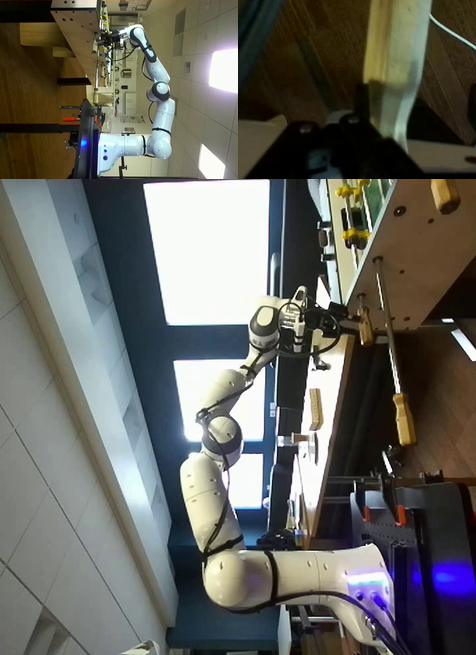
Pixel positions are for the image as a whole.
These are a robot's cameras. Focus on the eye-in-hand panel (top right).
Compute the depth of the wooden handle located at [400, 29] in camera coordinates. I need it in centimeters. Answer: 16.9 cm.
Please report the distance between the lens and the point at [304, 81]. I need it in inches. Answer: 41.5 in from the camera.
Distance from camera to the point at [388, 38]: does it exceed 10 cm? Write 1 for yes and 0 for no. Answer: 1
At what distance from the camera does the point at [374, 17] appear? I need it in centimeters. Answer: Looks like 17.8 cm.
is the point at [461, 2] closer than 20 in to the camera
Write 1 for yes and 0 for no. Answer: 0
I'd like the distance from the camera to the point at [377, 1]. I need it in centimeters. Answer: It's about 17.5 cm away.
